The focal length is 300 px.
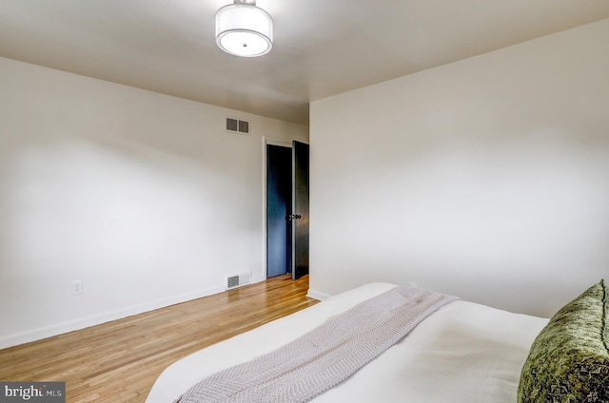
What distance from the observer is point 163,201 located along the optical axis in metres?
3.43

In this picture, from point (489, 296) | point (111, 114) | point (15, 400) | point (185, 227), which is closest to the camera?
point (15, 400)

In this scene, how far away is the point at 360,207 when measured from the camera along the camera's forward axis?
3.19m

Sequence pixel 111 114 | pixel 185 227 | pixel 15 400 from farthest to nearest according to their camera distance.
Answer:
pixel 185 227 → pixel 111 114 → pixel 15 400

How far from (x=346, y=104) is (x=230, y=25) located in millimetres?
1923

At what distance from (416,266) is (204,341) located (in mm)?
2026

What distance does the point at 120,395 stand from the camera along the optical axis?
1895 mm

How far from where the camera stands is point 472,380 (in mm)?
1040

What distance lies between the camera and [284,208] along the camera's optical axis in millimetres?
4801

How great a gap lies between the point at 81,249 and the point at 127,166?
3.03 ft

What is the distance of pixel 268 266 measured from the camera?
14.9ft

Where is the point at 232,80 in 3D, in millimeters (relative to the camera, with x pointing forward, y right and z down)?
(2934, -709, -1198)

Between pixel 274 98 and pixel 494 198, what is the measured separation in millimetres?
2483

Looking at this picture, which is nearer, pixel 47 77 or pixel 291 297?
pixel 47 77

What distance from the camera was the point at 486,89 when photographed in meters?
2.37

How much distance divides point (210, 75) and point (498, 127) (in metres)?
2.53

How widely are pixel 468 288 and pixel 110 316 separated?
3.43 m

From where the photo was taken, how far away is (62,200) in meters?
2.77

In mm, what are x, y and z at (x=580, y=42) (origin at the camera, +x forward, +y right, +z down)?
(2012, 1872, -1079)

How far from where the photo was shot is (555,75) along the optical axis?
2.09m

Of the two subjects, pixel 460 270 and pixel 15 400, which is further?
pixel 460 270

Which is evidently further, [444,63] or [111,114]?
[111,114]

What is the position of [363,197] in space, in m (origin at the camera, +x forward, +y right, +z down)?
(3.17, 0.62, -0.05)
